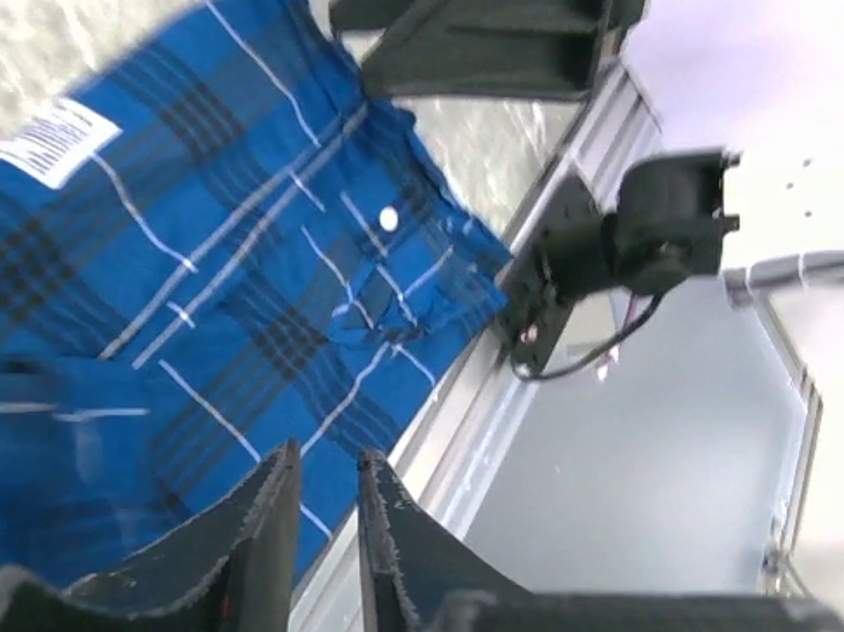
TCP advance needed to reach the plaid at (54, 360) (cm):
10.6
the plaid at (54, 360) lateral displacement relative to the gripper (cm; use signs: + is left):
12.2
